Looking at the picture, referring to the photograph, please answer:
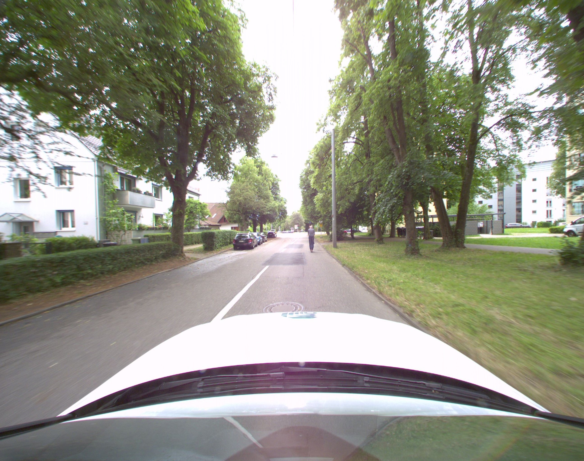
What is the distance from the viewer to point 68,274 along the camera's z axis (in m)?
5.99

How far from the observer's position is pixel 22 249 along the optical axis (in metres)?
8.08

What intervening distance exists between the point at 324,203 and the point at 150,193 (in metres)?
15.7

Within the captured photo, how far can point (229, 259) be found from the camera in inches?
479

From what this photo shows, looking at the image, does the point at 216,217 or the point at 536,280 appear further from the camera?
the point at 216,217

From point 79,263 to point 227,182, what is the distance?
11.4 metres

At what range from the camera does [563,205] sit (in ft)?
24.0

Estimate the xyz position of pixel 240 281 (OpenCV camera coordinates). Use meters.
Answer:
(-1.70, 1.59, 6.73)

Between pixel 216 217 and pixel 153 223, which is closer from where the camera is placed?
pixel 153 223

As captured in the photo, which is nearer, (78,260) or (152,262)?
(78,260)

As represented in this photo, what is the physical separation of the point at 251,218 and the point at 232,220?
13.3ft

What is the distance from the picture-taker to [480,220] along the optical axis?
31249mm

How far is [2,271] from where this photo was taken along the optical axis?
4493 mm

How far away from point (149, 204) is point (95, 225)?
450 centimetres

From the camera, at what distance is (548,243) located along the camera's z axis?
14.3 meters

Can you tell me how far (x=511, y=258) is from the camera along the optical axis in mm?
9380

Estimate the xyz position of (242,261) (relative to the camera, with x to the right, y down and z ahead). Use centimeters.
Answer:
(-279, 166, 1143)

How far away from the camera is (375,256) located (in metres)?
11.2

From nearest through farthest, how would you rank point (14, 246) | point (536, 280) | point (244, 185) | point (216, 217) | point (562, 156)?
point (536, 280) < point (14, 246) < point (562, 156) < point (244, 185) < point (216, 217)

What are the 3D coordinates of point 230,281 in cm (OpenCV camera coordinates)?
(-200, 159, 665)

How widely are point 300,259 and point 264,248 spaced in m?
8.58

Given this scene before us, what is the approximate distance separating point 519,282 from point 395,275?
277cm

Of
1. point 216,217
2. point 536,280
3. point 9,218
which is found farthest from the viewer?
point 216,217
